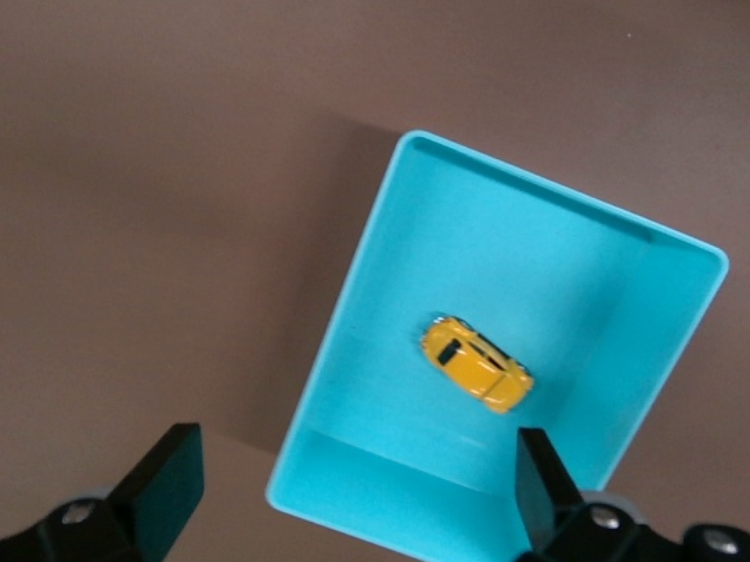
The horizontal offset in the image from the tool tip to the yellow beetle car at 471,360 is 8 centimetres to the right.
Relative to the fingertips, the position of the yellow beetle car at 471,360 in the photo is higher.
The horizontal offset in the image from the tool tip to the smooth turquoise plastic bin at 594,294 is 18 centimetres to the right.
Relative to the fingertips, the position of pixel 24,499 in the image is lower.
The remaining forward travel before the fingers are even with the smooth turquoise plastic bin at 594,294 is 30 centimetres.
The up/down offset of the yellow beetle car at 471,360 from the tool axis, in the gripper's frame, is 7 centimetres down.
